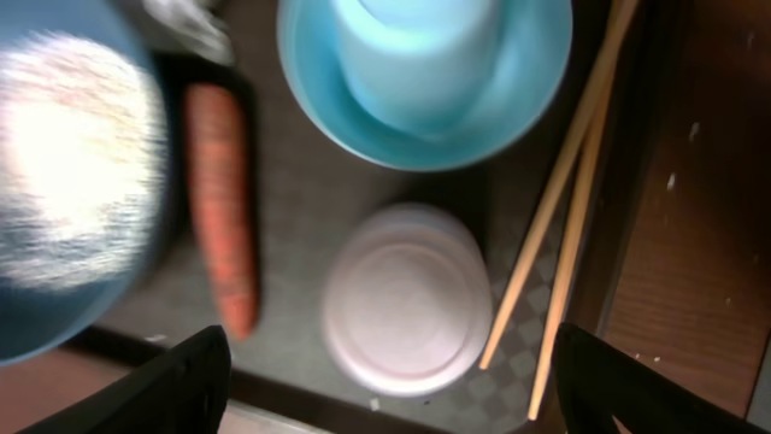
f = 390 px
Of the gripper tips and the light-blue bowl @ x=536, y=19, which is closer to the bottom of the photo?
The gripper tips
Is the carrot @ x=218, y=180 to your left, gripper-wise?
Yes
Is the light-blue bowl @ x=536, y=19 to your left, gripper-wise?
No
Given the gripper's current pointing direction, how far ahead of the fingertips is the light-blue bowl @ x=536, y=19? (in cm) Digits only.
11.0
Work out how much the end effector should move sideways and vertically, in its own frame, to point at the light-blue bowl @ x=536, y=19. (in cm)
right 6.4, then up 7.8
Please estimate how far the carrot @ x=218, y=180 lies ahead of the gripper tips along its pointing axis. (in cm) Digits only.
11.0
